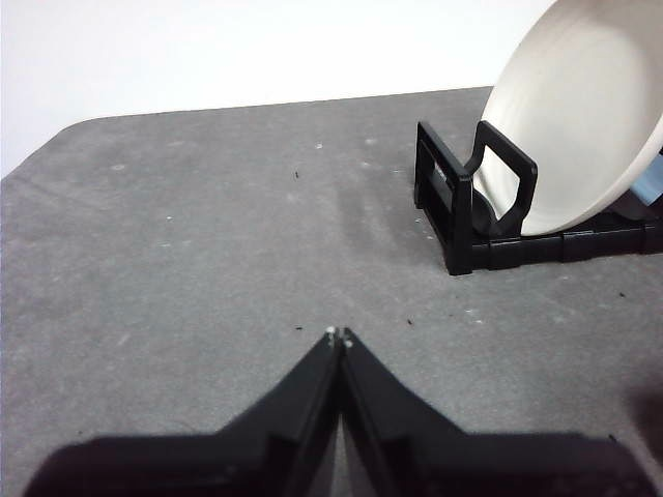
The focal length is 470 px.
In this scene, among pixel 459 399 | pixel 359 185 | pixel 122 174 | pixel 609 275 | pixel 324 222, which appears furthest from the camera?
pixel 122 174

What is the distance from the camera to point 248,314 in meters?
0.322

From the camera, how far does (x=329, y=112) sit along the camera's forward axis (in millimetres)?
698

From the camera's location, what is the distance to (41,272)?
1.243ft

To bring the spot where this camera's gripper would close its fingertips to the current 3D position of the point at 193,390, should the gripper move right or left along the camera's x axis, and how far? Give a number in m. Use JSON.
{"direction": "left", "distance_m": 0.083}

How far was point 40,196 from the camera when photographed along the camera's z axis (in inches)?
19.71

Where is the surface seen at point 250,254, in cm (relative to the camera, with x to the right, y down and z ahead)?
(-7.3, 0.4, 38.6)

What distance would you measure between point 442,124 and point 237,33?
0.336 meters

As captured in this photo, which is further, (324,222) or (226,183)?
(226,183)

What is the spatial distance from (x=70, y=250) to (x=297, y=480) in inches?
15.89

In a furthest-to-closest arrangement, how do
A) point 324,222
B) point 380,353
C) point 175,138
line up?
point 175,138
point 324,222
point 380,353

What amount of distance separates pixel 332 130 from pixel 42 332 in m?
0.425

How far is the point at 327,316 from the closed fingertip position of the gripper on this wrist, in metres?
0.187

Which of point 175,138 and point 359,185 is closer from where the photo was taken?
point 359,185

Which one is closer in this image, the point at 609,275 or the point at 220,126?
the point at 609,275

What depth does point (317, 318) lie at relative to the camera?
0.317 meters

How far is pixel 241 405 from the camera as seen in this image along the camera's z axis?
0.260 meters

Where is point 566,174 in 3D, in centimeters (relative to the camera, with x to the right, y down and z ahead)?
(17.1, -5.6, 35.7)

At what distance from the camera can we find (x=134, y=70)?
71.3cm

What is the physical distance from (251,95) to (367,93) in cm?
18.7

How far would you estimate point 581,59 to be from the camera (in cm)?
37.1

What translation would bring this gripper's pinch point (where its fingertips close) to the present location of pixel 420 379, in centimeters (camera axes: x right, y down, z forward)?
(4.6, 4.8, 13.6)

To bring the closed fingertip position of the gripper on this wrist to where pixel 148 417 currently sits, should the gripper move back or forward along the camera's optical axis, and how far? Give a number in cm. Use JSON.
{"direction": "forward", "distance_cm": 12.3}

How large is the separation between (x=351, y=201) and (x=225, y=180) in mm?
149

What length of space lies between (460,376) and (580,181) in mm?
175

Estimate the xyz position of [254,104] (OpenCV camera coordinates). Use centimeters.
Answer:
(-13.7, -23.4, 75.9)

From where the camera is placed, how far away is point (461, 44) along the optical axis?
745 mm
